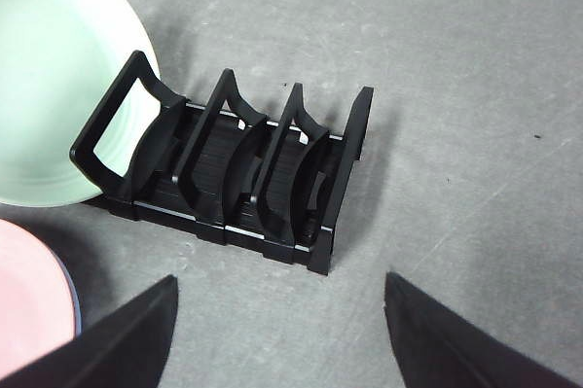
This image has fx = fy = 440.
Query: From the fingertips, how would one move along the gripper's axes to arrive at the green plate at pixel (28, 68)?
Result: Go 7.5 inches left, 1.3 inches up and 9.5 inches forward.
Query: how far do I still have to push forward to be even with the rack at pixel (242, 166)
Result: About 9.2 inches, forward only.
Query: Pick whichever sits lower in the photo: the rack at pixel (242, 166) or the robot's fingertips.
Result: The robot's fingertips are lower in the photo.
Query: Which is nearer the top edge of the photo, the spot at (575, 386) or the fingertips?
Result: The fingertips are closer to the top edge than the spot at (575, 386).
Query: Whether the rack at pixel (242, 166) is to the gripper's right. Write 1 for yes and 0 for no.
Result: 0
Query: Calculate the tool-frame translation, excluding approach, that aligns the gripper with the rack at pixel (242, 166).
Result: The alignment correction needed for the rack at pixel (242, 166) in the end effector's frame is 1.2 inches left and 1.7 inches down.
